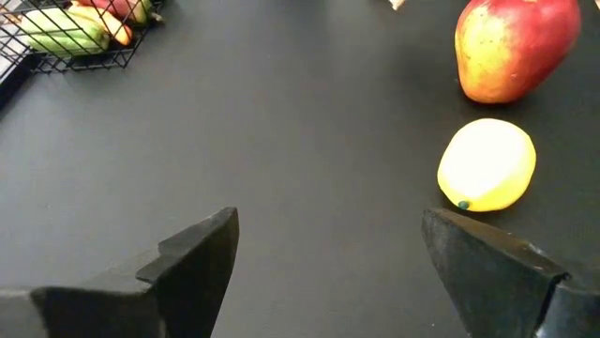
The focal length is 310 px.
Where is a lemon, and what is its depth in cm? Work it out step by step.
Position in the image: (487, 164)
Edges: (466, 210), (509, 122)
Size in the image = sqrt((509 - 466)^2 + (210 - 122)^2) = 98 px
True size: about 6.3 cm
Depth = focal length * true size / size in the image = 310 * 6.3 / 98 = 19.9 cm
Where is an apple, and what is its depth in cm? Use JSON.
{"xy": [515, 46], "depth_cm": 20.4}
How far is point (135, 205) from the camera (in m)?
0.27
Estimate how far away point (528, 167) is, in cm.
18.5
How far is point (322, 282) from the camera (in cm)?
20.8
